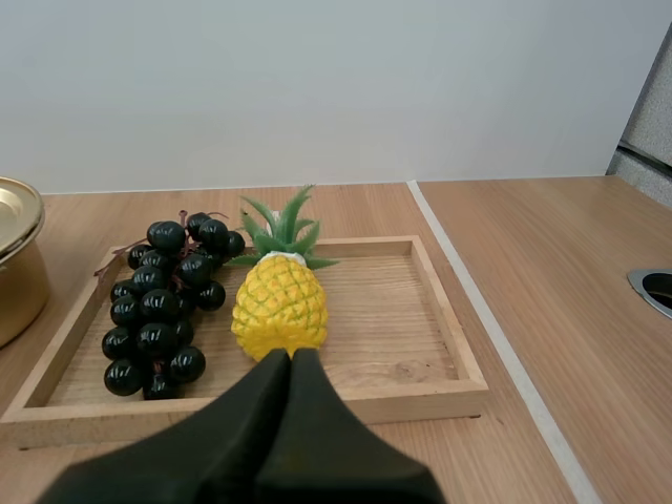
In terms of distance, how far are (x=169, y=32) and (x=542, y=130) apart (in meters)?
0.416

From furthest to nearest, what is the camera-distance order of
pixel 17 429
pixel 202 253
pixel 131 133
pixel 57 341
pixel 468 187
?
pixel 468 187, pixel 131 133, pixel 202 253, pixel 57 341, pixel 17 429

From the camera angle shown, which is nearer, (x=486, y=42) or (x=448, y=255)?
(x=448, y=255)

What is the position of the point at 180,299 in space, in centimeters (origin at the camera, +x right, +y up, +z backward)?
(-10.4, -2.9, -26.6)

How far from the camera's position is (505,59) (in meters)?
0.424

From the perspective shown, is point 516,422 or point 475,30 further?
point 475,30

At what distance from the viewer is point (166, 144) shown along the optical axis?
441mm

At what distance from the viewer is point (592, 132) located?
19.10 inches

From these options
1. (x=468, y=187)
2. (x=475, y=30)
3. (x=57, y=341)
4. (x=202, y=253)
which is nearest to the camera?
(x=57, y=341)

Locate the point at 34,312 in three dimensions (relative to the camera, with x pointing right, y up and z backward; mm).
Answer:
(-223, -41, -295)

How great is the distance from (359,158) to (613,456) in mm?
361

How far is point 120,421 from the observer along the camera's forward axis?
21.7 centimetres

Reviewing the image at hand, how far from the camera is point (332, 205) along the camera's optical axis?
44.9 cm

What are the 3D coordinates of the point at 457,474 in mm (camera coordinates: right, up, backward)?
(63, -116, -214)

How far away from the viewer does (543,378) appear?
0.264 metres

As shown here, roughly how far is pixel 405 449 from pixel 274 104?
1.156ft

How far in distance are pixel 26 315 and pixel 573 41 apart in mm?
554

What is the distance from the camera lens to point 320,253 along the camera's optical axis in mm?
350

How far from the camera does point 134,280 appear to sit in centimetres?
25.1

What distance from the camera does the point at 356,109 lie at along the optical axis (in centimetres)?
44.0

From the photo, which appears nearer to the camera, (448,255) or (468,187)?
(448,255)

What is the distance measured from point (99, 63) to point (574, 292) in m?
0.481

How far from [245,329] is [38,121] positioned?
1.194 feet
